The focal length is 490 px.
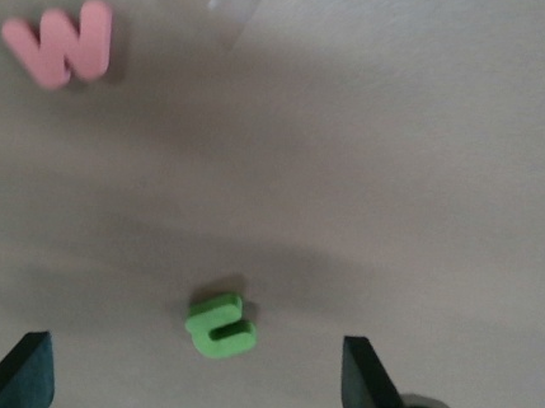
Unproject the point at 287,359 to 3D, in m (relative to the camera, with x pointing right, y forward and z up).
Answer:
(0.006, 0.217, -0.066)

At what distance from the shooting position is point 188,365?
216 millimetres

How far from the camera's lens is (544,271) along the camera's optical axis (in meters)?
0.21

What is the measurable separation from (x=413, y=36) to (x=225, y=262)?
0.11 metres

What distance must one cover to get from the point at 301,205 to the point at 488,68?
0.08 m

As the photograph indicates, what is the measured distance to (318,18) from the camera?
0.16 m

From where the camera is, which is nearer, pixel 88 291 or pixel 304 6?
pixel 304 6

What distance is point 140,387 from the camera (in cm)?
22.0

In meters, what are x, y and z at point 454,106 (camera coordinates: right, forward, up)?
(0.065, 0.178, 0.035)

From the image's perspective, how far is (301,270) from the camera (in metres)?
0.20

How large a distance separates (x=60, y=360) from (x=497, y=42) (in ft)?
0.70

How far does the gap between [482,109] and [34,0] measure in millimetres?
161

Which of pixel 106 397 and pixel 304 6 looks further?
pixel 106 397

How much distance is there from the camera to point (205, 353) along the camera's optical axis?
0.21 m

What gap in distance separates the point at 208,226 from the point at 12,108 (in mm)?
85

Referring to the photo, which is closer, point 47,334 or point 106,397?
point 47,334

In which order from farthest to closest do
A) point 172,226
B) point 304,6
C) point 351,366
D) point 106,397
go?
1. point 106,397
2. point 172,226
3. point 304,6
4. point 351,366

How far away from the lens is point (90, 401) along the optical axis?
22.2 cm

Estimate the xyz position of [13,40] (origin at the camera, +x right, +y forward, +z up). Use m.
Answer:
(-0.087, 0.154, 0.055)

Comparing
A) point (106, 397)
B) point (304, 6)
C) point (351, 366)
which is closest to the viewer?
point (351, 366)

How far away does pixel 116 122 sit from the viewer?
0.571 feet

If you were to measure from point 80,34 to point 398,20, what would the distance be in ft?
0.35

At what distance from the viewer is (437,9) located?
0.17 meters
